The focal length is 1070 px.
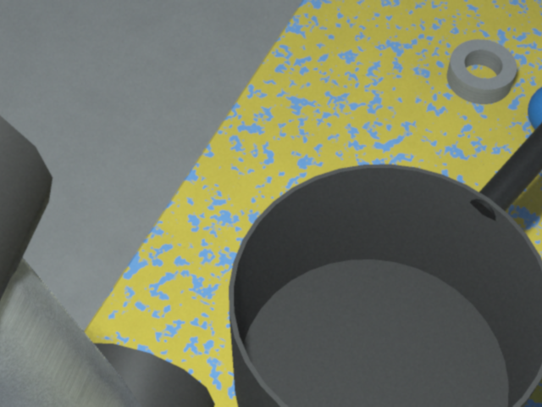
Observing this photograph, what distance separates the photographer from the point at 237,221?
81.6cm

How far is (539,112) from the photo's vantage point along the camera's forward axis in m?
0.84

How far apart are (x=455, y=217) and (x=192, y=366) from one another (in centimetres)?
20.9

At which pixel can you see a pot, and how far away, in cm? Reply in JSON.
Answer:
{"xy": [404, 280], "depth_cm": 78.5}

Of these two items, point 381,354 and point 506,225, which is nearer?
point 506,225

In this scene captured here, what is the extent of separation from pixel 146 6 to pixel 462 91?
3.944 ft

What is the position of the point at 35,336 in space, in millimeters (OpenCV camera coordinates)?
(-90, 51, 411)

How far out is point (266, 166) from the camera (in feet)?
2.77

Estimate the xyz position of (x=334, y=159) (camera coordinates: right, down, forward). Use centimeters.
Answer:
(5.1, -3.5, 85.1)

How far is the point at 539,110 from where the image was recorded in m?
0.84

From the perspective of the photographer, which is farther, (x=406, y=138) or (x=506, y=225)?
(x=406, y=138)

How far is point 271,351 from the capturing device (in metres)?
0.75

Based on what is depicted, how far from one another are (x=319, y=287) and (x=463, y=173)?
16.0 centimetres

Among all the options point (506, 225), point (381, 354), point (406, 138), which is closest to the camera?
point (506, 225)

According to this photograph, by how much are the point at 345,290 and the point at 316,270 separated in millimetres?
27

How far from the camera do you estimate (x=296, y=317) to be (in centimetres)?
76.5

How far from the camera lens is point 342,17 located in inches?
37.00

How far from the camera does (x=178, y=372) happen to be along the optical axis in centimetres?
51.1
